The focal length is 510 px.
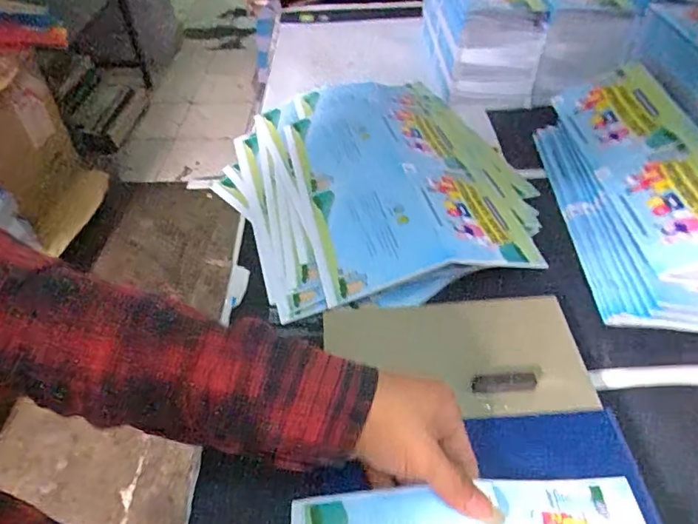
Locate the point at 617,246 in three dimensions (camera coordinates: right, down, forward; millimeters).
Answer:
(263, -15, 496)

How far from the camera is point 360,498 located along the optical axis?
318 millimetres

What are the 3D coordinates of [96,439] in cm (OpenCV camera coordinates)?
(-60.1, 42.2, 120.9)

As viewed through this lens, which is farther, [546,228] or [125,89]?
[125,89]

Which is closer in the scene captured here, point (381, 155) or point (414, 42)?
point (381, 155)

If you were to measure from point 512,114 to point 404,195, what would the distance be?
1.145 ft

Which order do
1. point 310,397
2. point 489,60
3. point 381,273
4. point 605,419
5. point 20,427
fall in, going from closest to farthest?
point 310,397
point 605,419
point 381,273
point 489,60
point 20,427

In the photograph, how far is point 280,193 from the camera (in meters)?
0.599

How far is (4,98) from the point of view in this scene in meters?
1.499

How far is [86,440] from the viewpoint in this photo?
3.961 ft

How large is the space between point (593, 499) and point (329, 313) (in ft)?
0.800

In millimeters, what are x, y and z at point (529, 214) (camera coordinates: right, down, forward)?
(201, -53, 564)

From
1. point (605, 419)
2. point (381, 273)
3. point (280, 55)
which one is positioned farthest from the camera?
point (280, 55)

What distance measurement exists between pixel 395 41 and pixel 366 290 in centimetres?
65.9

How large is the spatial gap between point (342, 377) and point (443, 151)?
406 mm

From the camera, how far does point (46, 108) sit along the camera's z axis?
169.4 centimetres

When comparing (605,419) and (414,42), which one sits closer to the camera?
(605,419)

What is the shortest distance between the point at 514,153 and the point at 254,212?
0.436m

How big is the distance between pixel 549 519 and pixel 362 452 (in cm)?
12.9

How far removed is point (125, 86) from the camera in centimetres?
252.6

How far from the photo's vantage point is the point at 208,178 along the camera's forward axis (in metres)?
2.064

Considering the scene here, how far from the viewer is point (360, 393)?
0.288 meters

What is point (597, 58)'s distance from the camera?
749 millimetres
